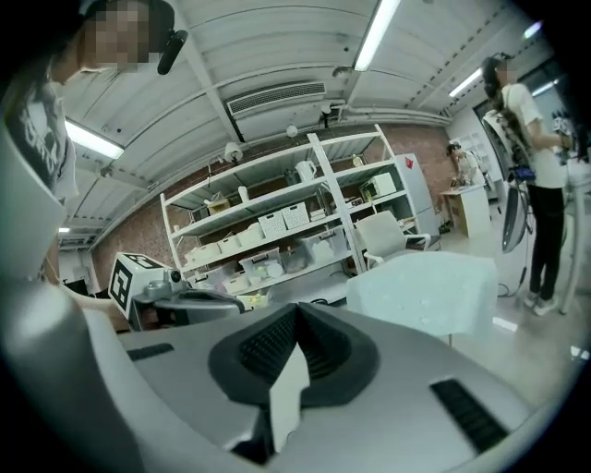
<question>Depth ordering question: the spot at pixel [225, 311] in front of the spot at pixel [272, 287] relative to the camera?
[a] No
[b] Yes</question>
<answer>[b]</answer>
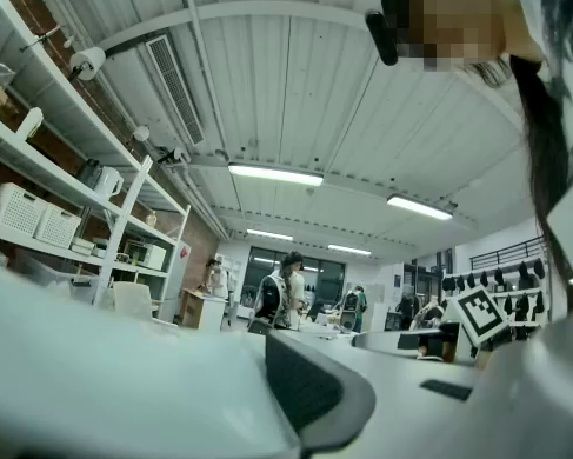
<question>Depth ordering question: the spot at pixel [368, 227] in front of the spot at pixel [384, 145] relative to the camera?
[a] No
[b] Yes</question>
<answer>[a]</answer>
